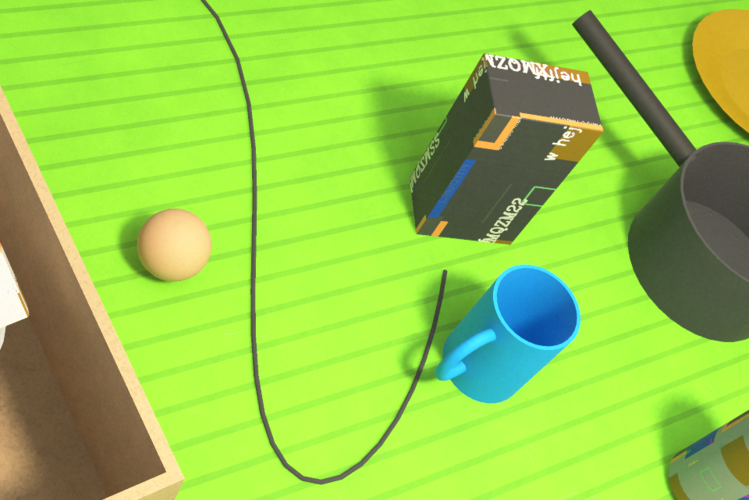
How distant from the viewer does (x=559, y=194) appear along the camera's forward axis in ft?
3.074

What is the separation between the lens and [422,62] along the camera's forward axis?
38.35 inches

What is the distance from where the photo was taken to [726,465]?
73.2 cm

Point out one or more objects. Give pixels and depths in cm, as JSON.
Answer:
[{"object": "ball", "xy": [174, 244], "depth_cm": 70.8}]

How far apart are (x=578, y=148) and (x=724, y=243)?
11.60 inches

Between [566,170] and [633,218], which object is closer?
[566,170]

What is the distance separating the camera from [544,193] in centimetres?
81.3

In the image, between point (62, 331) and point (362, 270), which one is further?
point (362, 270)

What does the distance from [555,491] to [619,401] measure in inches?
4.48

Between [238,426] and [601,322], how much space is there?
0.356m

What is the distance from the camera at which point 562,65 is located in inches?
41.04

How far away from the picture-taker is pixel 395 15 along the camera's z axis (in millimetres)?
999

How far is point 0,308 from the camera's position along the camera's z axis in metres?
0.529

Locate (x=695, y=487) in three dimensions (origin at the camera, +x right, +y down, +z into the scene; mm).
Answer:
(260, 192, 766)

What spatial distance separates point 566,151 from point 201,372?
337mm

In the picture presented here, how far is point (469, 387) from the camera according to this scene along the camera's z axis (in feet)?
2.535

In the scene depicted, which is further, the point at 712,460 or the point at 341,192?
the point at 341,192

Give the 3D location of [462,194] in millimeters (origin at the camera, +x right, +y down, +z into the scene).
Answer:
(75, -47, 805)
